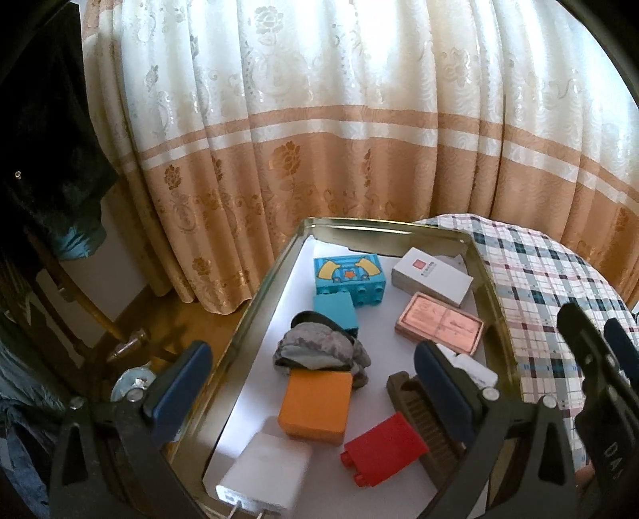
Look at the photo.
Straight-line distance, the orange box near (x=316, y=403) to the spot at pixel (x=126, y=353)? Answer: ~84.0 centimeters
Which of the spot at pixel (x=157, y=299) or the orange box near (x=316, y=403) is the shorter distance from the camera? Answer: the orange box near (x=316, y=403)
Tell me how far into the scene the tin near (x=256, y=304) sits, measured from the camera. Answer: ~18.5 centimeters
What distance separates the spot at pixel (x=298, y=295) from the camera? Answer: ~23.8 centimeters
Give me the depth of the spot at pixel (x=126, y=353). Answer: ~62.5 centimeters
